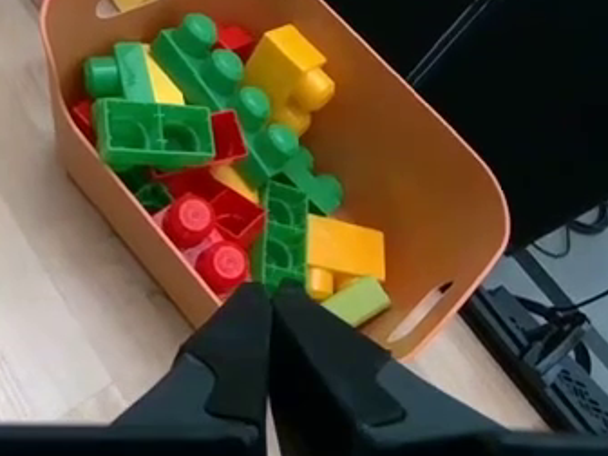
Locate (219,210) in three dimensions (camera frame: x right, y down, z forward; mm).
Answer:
(-55, -11, 372)

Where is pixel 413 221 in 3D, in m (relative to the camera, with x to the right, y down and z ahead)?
(0.073, -0.005, 0.419)

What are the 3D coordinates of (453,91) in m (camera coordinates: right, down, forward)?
(0.366, -0.345, 1.527)

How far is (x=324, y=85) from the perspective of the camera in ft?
1.307

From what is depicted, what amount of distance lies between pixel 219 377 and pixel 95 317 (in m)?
0.309

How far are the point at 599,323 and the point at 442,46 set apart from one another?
0.948 m

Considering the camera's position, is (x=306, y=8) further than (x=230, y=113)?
Yes

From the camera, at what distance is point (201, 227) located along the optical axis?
1.070 feet

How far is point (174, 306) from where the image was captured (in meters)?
0.376

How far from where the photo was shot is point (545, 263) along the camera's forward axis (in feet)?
6.105

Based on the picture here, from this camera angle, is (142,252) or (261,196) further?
(261,196)

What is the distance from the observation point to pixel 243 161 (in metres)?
0.387

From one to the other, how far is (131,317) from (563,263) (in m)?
1.766

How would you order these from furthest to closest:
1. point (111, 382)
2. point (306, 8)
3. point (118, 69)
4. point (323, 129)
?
point (323, 129) > point (306, 8) > point (118, 69) > point (111, 382)

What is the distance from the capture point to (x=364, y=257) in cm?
41.9

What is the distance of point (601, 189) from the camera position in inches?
59.99

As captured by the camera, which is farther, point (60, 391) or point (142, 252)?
point (142, 252)

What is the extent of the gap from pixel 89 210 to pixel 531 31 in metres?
1.233

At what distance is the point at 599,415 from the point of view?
0.470 metres

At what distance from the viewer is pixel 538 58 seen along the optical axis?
4.529 ft

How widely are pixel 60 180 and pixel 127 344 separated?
0.402 ft

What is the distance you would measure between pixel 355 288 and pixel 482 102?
1.236 meters

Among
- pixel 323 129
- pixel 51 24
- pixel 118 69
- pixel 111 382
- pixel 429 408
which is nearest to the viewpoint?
pixel 429 408
